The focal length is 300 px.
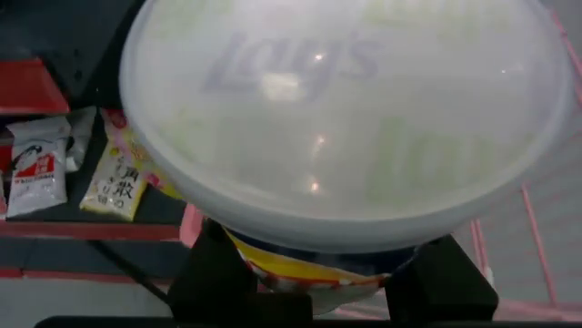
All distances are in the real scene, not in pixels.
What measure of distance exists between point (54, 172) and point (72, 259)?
1.754 feet

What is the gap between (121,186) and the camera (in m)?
0.63

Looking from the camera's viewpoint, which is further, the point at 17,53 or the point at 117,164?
the point at 117,164

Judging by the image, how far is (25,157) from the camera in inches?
26.62

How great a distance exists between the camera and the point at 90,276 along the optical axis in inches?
39.58

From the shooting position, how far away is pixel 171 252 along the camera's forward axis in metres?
0.99

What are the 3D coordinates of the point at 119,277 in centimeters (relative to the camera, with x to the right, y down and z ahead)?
(-56.3, 37.5, 99.2)

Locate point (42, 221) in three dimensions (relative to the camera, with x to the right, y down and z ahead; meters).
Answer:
(-0.536, 0.124, 0.649)

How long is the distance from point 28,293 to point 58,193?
686mm

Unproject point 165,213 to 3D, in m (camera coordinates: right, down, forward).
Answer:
(-0.256, 0.101, 0.616)

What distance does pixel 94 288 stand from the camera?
3.365 feet

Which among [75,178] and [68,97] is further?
[75,178]

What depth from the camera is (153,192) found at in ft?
2.10

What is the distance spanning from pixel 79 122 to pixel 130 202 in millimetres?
275

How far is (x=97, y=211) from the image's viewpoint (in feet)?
2.05

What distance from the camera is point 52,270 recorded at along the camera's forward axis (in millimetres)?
1024

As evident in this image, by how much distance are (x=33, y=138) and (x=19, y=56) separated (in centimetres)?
61.4

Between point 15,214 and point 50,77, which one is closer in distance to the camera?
point 50,77

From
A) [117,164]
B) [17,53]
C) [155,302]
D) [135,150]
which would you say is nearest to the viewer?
[17,53]

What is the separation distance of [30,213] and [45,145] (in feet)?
0.51

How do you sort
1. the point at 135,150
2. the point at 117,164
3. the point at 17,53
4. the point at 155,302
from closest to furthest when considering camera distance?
1. the point at 17,53
2. the point at 135,150
3. the point at 117,164
4. the point at 155,302

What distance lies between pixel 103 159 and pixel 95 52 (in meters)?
0.49

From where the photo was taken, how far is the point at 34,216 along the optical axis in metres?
0.65
